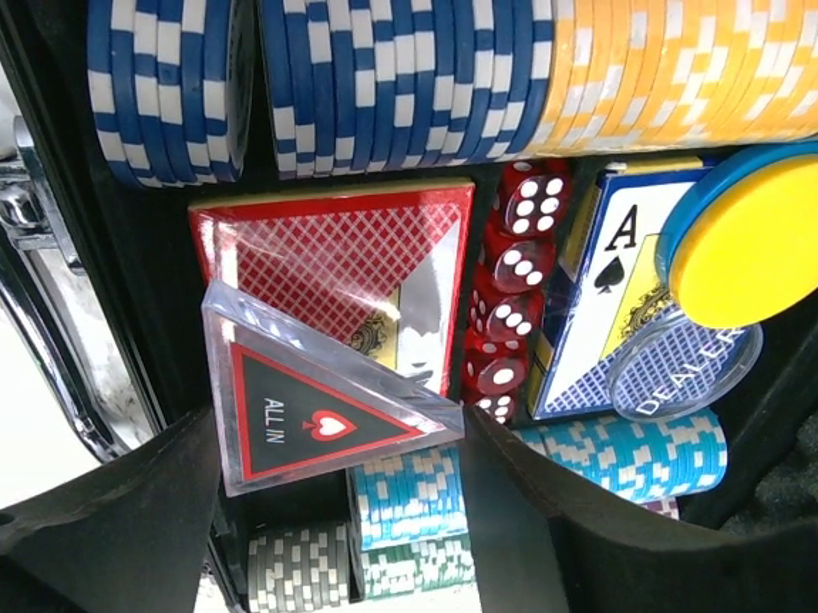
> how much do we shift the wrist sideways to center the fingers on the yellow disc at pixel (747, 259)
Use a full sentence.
The arm's lateral step to align the jaws with the yellow disc at pixel (747, 259) is 0.105 metres to the right.
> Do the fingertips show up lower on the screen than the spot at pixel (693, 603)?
No.
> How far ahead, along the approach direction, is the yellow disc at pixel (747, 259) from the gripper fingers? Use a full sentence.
Depth-wise, along the approach, the yellow disc at pixel (747, 259) lies in front of the fingers by 0.028 metres.
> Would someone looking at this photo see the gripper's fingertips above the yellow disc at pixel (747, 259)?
No.
